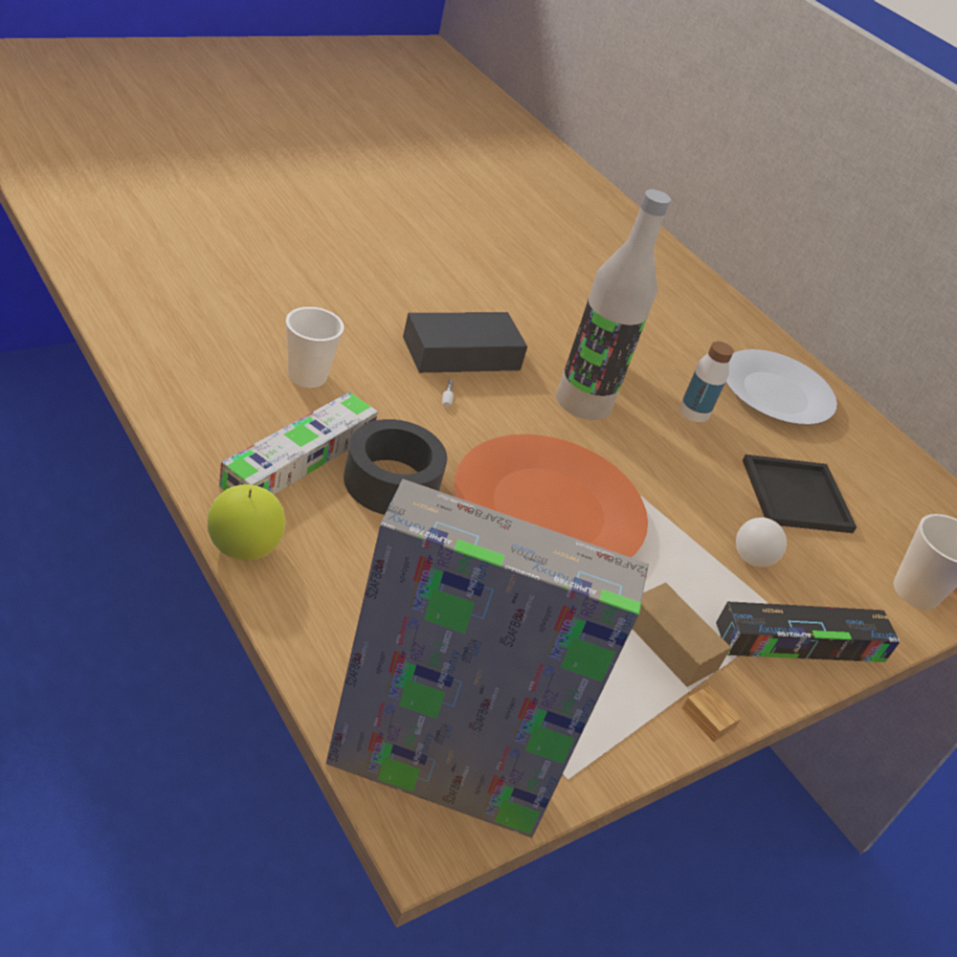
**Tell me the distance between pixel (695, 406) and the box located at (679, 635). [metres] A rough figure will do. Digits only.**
0.4

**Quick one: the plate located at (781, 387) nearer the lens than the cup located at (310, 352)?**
no

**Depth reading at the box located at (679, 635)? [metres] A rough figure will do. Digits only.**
1.1

